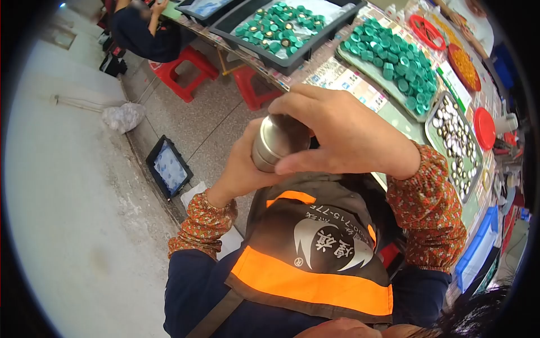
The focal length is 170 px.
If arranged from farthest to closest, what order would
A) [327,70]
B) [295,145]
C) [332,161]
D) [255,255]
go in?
[327,70], [255,255], [295,145], [332,161]

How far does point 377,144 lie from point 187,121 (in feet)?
4.885

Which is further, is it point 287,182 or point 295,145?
point 287,182

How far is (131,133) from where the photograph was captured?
144.9cm

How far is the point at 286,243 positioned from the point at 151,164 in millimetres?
1565

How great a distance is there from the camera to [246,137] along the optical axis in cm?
24.6

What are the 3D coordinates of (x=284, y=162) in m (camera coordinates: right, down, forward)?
(0.014, -0.008, 0.189)

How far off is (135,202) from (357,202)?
4.341 ft

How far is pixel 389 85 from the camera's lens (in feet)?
1.216

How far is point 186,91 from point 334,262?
1445 millimetres

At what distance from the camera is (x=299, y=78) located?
1.396 ft

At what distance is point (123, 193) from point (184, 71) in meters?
1.253

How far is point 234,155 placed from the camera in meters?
0.260

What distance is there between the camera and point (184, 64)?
1.368m

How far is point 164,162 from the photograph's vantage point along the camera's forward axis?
131.1 centimetres

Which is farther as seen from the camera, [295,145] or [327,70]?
[327,70]

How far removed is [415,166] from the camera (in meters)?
0.130

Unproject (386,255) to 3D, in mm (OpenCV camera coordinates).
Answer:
(623, 469, 702)

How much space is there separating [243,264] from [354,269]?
17.1 cm

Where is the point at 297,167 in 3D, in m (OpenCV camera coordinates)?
(0.027, -0.002, 0.181)

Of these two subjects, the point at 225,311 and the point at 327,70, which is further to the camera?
the point at 327,70

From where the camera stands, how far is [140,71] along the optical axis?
1526mm

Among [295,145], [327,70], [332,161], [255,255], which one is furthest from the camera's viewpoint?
[327,70]
